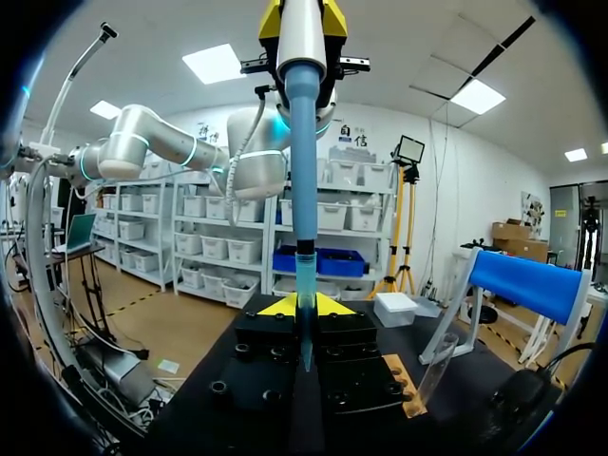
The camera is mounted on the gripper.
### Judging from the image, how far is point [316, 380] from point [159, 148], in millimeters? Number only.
665

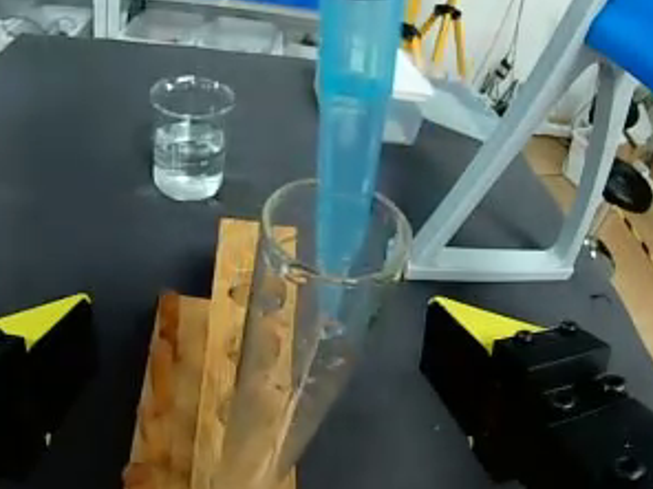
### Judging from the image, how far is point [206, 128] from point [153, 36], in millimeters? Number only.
1702

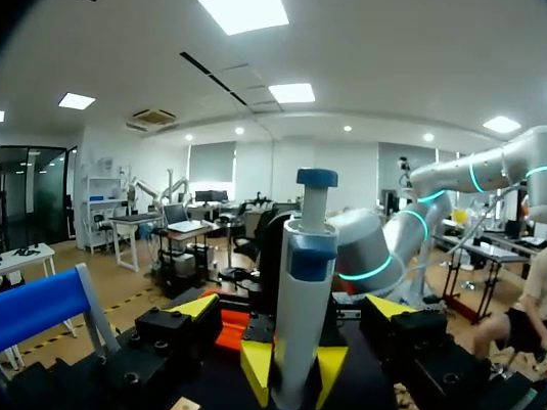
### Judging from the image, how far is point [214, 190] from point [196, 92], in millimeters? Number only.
3322

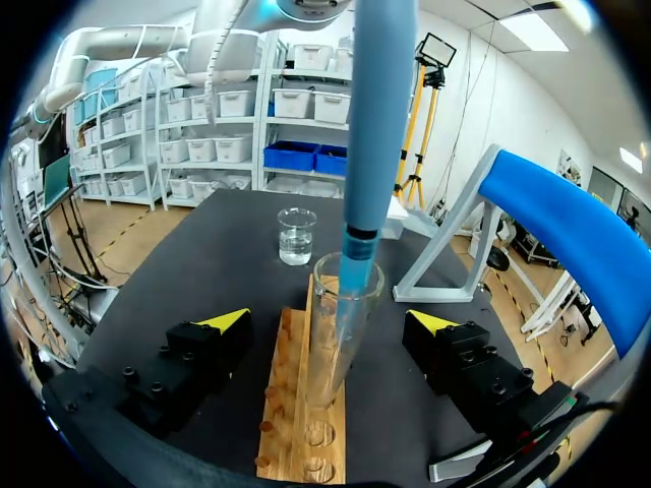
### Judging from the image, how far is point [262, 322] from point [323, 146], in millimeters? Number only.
2061

